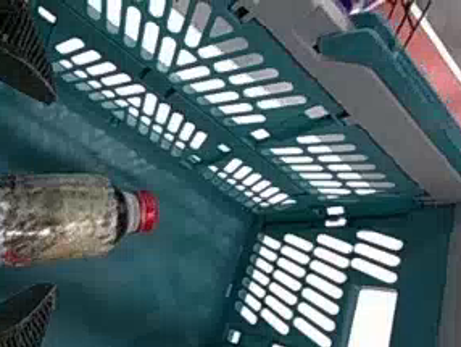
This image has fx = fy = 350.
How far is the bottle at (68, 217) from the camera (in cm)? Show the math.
Physical size ≈ 6.1 cm
Opposite edges: (67, 174), (70, 258)
Size in pixels = √((70 − 67)² + (258 − 174)²) = 84 px
Depth = focal length × physical size ÷ size in pixels = 350 × 6.1 ÷ 84 = 25.4 cm
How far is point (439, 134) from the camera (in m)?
0.205
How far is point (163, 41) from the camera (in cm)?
22.1
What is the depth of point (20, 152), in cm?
30.0
